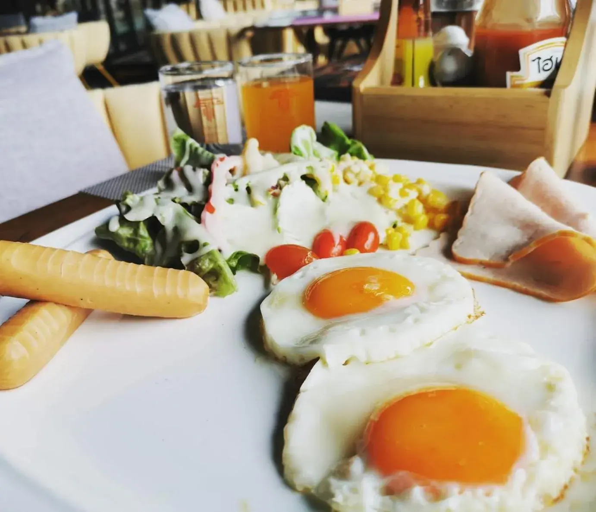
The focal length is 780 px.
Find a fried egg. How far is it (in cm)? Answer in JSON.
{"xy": [364, 308], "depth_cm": 36.3}
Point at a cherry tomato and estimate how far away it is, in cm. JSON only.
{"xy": [288, 259], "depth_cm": 40.6}
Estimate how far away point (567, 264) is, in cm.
37.5
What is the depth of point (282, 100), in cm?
53.9
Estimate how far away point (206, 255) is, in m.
0.398
